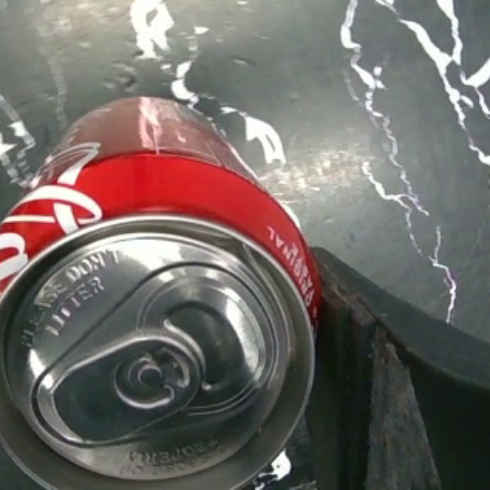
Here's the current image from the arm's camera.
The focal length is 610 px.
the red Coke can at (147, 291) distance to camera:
93mm.
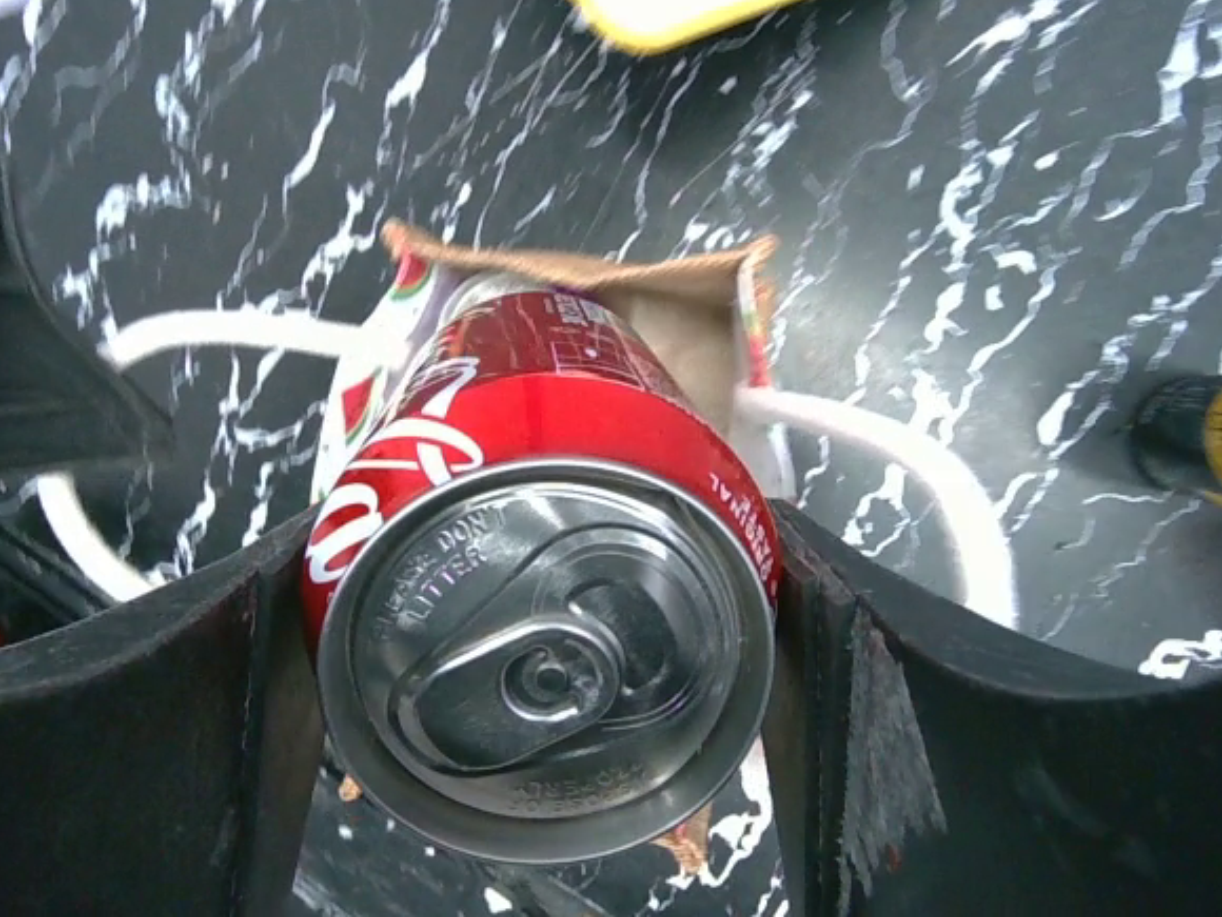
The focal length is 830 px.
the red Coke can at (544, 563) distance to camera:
100mm.
